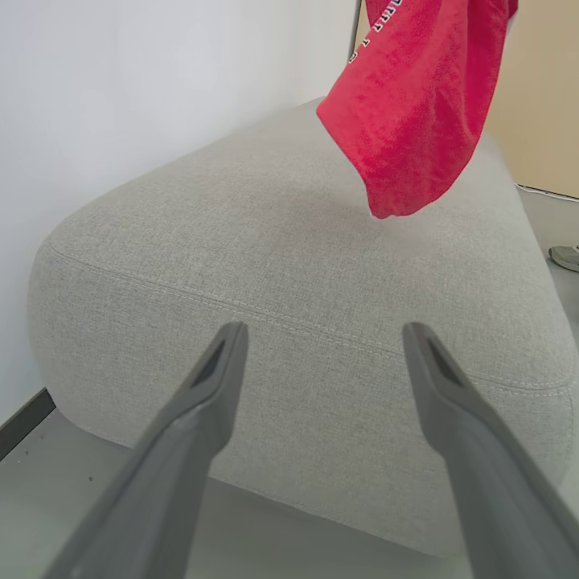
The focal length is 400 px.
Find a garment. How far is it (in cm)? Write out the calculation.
Position in the image: (417, 104)
Edge pixels: (341, 74), (485, 121)
Size in the image = √((485 - 341)² + (121 - 74)²) = 151 px
Actual size ≈ 10.4 cm
Depth = focal length · actual size / size in the image = 400 · 10.4 / 151 = 27.5 cm
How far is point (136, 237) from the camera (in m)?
0.354
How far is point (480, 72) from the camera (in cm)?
26.0
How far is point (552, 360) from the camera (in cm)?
31.4
